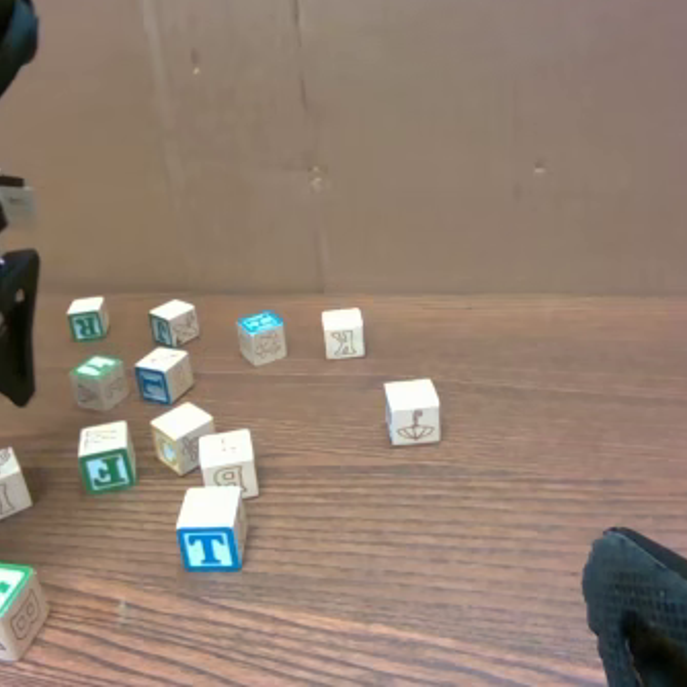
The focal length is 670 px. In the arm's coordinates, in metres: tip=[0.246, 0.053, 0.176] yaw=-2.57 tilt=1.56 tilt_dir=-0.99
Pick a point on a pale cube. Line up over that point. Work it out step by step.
Pale cube: pixel (409, 396)
Going straight down, the gripper lands: below the picture
Offset right in the picture ≈ 0.066 m
Offset up in the picture ≈ 0.280 m
Picture right, in the arm's axes = (cos(yaw), sin(yaw)) = (cos(-2.57), sin(-2.57)) = (-0.841, -0.541)
Picture up, in the arm's axes = (-sin(yaw), cos(yaw)) = (0.541, -0.841)
Move = offset right × picture right + offset up × picture up = 0.066 × (-0.841, -0.541) + 0.280 × (0.541, -0.841) = (0.096, -0.271) m
New position = tip + move = (0.246, 0.053) + (0.096, -0.271) = (0.342, -0.218) m
Length of the move = √(0.096² + (-0.271)²) = 0.288 m
Lined up before moving (within 0.02 m)? 0.288 ≥ 0.02, so no
